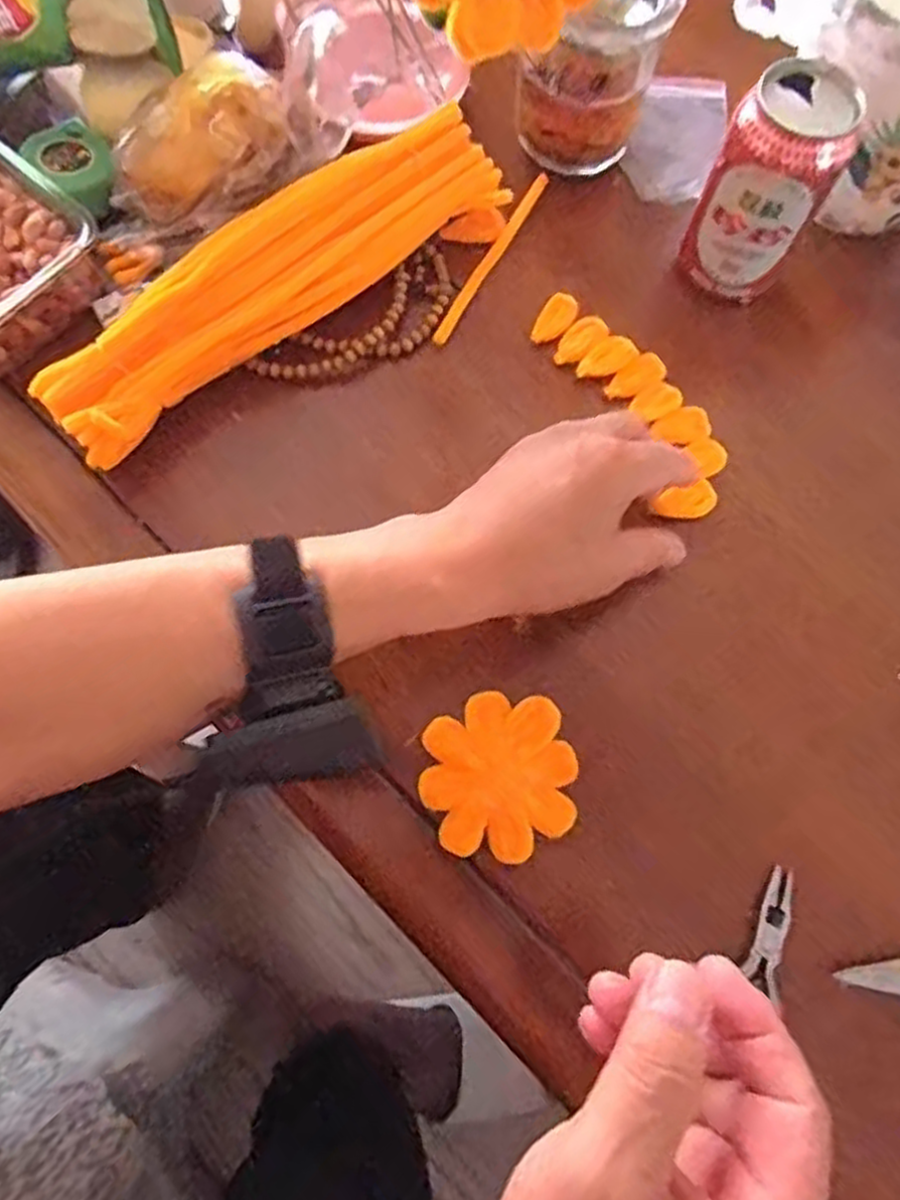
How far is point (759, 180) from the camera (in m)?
0.39
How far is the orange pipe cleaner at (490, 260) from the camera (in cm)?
47.0
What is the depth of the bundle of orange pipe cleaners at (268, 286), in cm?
43.0
